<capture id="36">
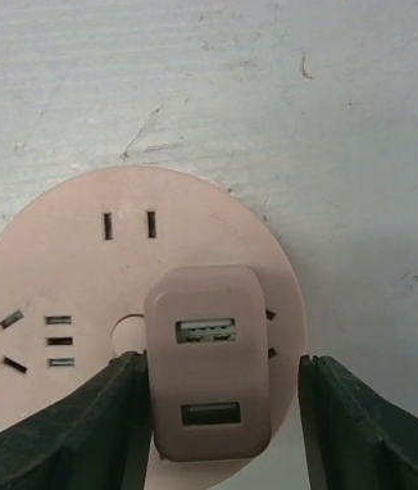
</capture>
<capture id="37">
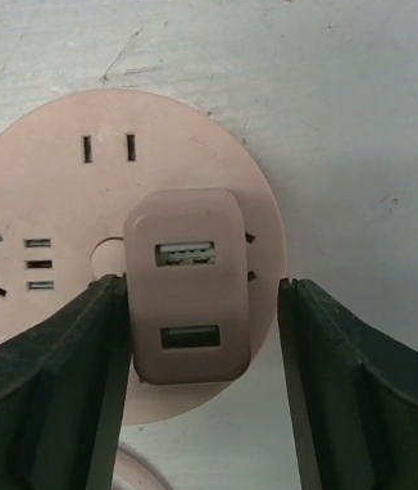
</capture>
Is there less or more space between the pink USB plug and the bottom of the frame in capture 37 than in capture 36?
more
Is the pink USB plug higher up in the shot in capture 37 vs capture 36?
yes
